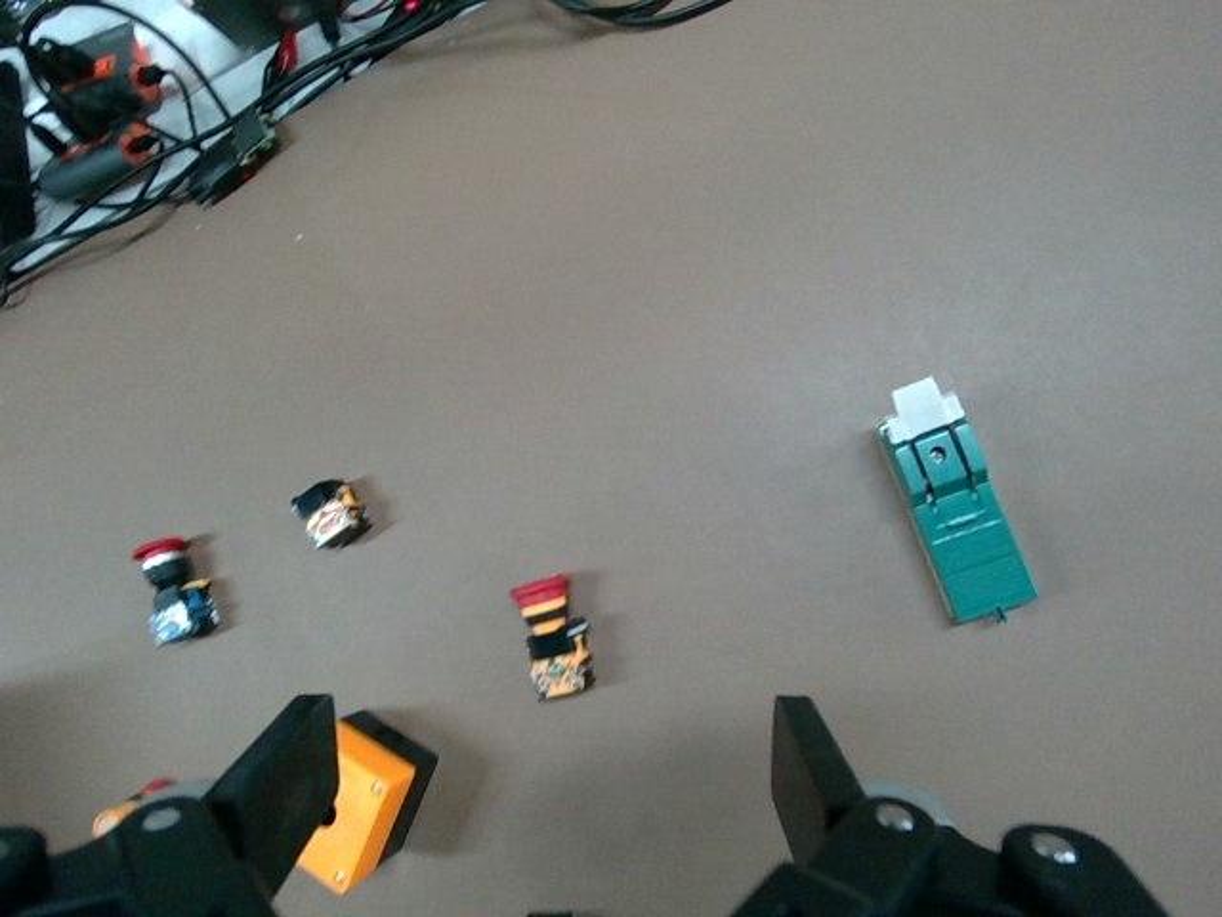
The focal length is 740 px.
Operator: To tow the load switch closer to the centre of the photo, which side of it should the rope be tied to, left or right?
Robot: Left.
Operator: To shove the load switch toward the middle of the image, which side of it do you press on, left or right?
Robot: Right.
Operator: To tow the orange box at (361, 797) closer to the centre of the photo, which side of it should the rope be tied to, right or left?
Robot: Right.
